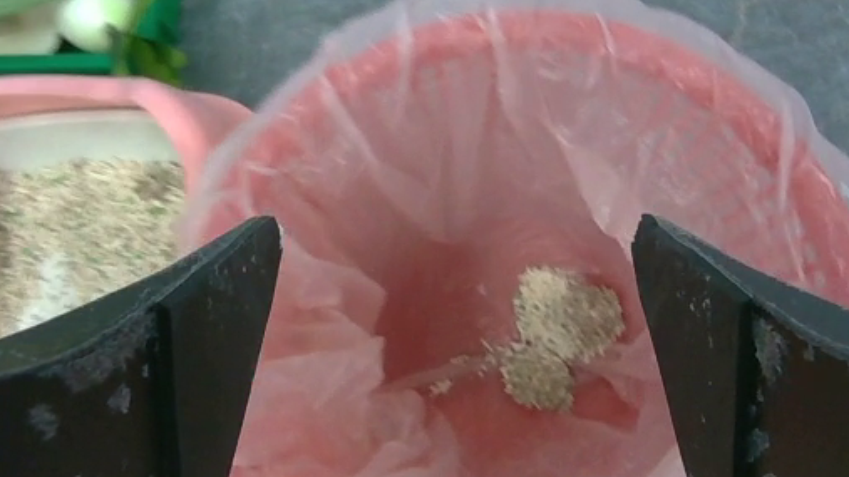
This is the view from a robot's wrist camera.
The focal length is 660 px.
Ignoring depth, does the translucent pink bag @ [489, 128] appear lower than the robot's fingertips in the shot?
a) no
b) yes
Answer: a
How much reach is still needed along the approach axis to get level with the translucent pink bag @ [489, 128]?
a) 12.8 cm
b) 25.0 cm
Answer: a
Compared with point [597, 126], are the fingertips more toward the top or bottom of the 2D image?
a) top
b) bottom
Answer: b
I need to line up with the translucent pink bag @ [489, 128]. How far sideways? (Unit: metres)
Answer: 0.017 m to the right
